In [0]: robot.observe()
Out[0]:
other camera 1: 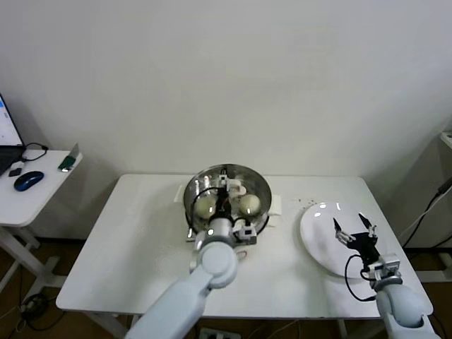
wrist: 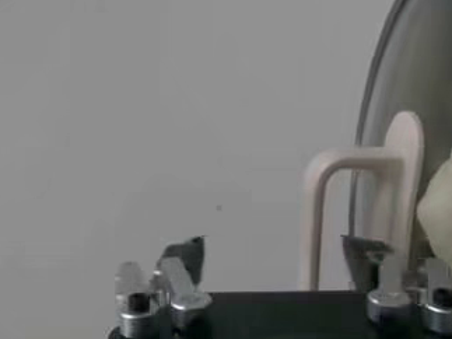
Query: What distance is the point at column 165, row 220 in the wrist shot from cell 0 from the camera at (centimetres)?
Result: around 51.5 centimeters
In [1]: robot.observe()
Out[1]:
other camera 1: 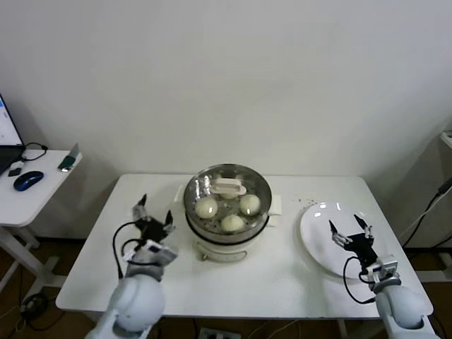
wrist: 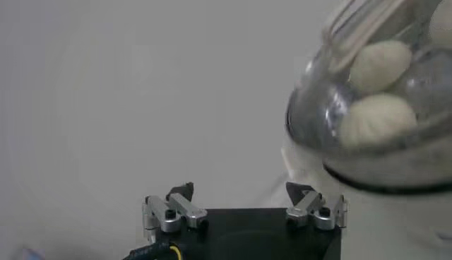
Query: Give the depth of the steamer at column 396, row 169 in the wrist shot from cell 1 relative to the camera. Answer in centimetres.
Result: around 19.2 centimeters
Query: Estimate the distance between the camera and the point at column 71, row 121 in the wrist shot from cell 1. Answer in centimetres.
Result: around 60.1 centimeters
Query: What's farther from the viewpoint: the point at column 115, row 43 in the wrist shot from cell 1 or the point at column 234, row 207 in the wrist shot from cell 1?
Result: the point at column 234, row 207 in the wrist shot from cell 1
